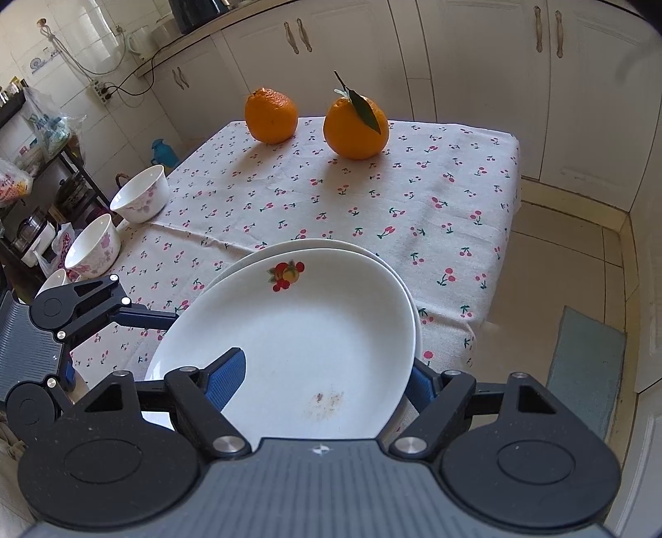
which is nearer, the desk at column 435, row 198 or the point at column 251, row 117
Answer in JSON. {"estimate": "desk at column 435, row 198"}
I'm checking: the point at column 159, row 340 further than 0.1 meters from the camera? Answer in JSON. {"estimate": true}
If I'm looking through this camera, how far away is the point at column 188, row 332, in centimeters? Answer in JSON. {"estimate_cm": 19.8}
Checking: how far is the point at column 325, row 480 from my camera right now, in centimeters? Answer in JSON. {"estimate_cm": 4.5}
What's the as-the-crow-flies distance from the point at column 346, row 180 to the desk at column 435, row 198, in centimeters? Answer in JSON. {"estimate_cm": 10.7}
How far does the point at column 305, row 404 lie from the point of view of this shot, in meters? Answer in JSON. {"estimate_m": 0.151}
